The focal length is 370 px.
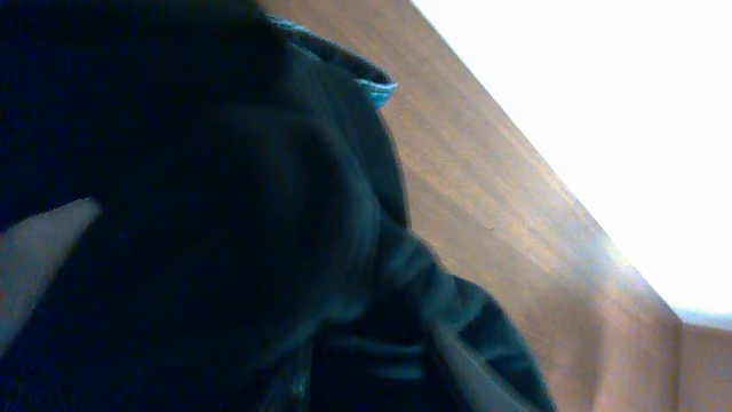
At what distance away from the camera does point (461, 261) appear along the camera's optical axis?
38.3 centimetres

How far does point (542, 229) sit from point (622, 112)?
0.171 metres

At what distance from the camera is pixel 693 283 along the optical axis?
79.0 centimetres

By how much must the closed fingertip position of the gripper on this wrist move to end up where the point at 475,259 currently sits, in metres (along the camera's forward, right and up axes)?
(0.303, 0.117, -0.022)

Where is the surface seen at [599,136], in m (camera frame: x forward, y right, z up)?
(0.449, 0.283, 0.086)

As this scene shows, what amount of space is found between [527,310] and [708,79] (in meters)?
0.300

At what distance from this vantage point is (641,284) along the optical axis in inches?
31.15

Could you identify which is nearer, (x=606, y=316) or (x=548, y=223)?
(x=548, y=223)

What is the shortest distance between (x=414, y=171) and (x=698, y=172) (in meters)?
0.387

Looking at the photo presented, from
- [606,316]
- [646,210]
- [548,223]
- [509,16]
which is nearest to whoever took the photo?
[509,16]

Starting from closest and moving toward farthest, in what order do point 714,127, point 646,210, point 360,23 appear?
point 360,23
point 714,127
point 646,210

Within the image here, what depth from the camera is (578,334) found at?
1.862 ft

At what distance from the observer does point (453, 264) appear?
37.3cm

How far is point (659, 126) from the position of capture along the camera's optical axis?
15.94 inches

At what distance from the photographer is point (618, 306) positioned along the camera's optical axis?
693 mm

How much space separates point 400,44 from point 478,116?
5.10 inches

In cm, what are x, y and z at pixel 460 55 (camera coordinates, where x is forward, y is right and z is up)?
(39.5, 9.9, 16.2)

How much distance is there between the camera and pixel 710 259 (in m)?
0.665

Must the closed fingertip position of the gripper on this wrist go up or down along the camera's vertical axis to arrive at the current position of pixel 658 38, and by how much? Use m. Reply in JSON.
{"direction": "up", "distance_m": 0.177}

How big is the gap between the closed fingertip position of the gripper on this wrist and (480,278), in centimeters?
33.5

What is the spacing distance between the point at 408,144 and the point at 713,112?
1.024 feet

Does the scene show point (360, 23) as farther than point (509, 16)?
No

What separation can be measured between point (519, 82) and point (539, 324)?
1.009ft

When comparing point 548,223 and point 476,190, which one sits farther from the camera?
point 548,223

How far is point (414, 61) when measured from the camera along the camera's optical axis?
1.136ft

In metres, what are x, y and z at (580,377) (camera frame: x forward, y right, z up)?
(0.568, 0.329, -0.263)
